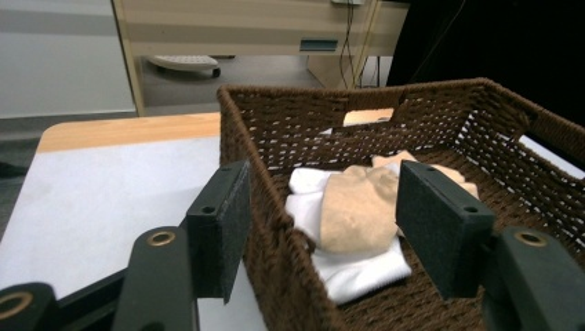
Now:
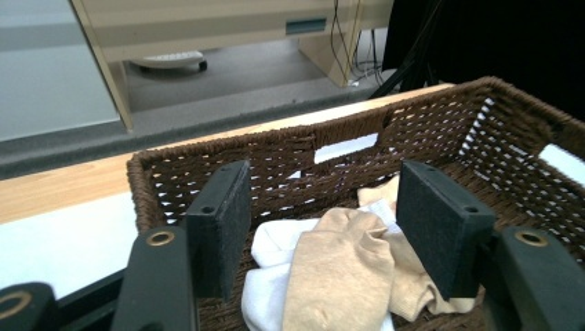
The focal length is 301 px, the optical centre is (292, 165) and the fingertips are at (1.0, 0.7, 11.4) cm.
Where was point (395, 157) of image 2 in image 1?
[404, 133]
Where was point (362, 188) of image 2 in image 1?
[376, 156]
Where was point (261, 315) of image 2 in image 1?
[302, 221]
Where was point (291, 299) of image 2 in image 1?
[325, 211]
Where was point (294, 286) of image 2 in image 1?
[327, 204]
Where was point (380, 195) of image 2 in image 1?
[390, 162]
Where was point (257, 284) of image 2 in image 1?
[296, 203]
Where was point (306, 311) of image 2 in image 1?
[338, 216]
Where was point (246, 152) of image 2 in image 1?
[297, 101]
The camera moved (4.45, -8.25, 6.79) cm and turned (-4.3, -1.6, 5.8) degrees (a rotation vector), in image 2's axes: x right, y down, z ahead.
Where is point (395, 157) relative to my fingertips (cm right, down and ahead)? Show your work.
Same point in image 1: (404, 133)
Lens distortion: small
Without the rotation = (404, 133) rotated by (4.3, 1.6, -5.8) degrees = (410, 98)
Disparity in y = 98 - 157 = -59 px
Pixels from centre = 98 - 165 = -67 px
Depth = (focal length * move down - pixels from centre * move ahead) / disparity = (301 * (-8.25) - (-67) * 6.79) / (-59) = (-2483.25 - (-454.93)) / (-59) = -2028.32 / (-59) = 34.4 cm
Right of the camera = (x - centre x) * depth / focal length = (395 - 292) * 34.4 / 301 = 11.8 cm
Down from the camera = (y - centre y) * depth / focal length = (157 - 165) * 34.4 / 301 = -0.9 cm
Offset = (right, down, depth) - fingertips = (11.8, -0.9, 34.4) - (1.0, 0.7, 11.4) = (10.8, -1.6, 23.0) cm
Is that point where the fingertips would close? no
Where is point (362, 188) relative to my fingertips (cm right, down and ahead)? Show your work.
Same point in image 1: (376, 156)
Lens distortion: small
Without the rotation = (376, 156) rotated by (4.3, 1.6, -5.8) degrees = (383, 124)
Disparity in y = 124 - 188 = -64 px
Pixels from centre = 124 - 165 = -41 px
Depth = (focal length * move down - pixels from centre * move ahead) / disparity = (301 * (-8.25) - (-41) * 6.79) / (-64) = (-2483.25 - (-278.39)) / (-64) = -2204.86 / (-64) = 34.5 cm
Right of the camera = (x - centre x) * depth / focal length = (362 - 292) * 34.5 / 301 = 8.0 cm
Down from the camera = (y - centre y) * depth / focal length = (188 - 165) * 34.5 / 301 = 2.6 cm
Offset = (right, down, depth) - fingertips = (8.0, 2.6, 34.5) - (1.0, 0.7, 11.4) = (7.0, 1.9, 23.1) cm
Is that point where the fingertips would close? no
